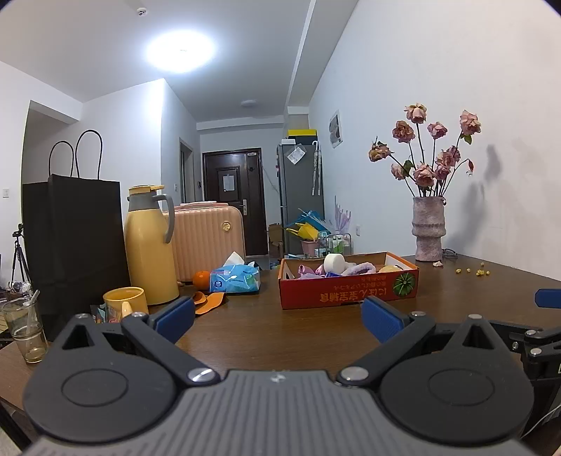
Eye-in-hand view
Operator: Any idea how far the yellow thermos at [149, 245] is from the red cardboard box at [347, 293]?
(a) 32.5 cm (b) 49.2 cm
Robot: (b) 49.2 cm
Operator: Looking at this photo, what's the depth of the yellow thermos at [149, 245]?
(a) 31.8 cm (b) 60.6 cm
Robot: (b) 60.6 cm
Operator: Would you say the blue tissue pack at [235, 279] or the surface at [182, 200] is farther from the camera?
(a) the surface at [182, 200] (b) the blue tissue pack at [235, 279]
Robot: (a) the surface at [182, 200]
